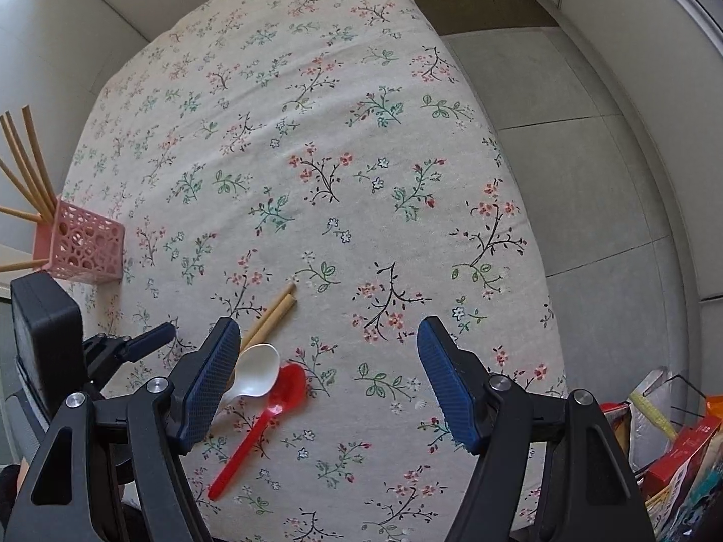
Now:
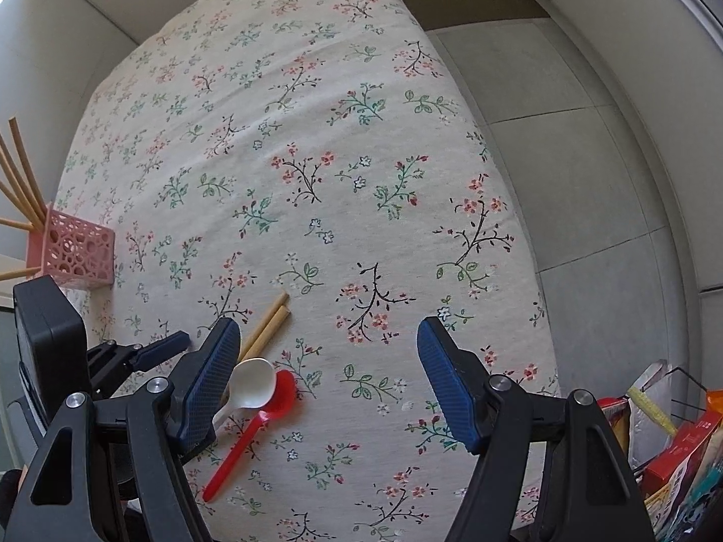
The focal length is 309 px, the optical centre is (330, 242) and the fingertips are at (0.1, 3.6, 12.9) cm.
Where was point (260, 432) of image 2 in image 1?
[269, 430]
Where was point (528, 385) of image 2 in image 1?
[536, 385]
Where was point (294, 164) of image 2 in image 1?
[312, 163]
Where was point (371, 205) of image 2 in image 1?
[389, 206]
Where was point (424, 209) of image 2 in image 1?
[440, 212]
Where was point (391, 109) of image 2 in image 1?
[409, 113]
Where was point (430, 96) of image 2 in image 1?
[447, 101]
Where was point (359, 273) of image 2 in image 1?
[376, 272]
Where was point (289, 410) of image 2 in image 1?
[301, 408]
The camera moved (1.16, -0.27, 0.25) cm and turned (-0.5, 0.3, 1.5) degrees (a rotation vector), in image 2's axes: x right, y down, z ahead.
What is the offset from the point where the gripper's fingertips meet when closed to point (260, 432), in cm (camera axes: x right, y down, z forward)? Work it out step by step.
Same point in image 1: (269, 430)
Lens distortion: too large to triangulate
Depth ≈ 21.1 cm
Right of the camera ≈ -5.7 cm
Down from the camera ≈ 15.4 cm
Offset = (right, down, depth) − fingertips = (-5.7, 15.4, 21.1) − (0.1, 3.6, 12.9) = (-5.8, 11.8, 8.2) cm
Between the fingers? no
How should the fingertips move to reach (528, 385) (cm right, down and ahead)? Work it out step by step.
Same point in image 1: (536, 385)
Lens distortion: too large to triangulate
Depth ≈ 16.1 cm
Right of the camera ≈ 13.4 cm
Down from the camera ≈ 9.7 cm
Offset = (right, down, depth) − fingertips = (13.4, 9.7, 16.1) − (0.1, 3.6, 12.9) = (13.3, 6.1, 3.2) cm
Between the fingers? no
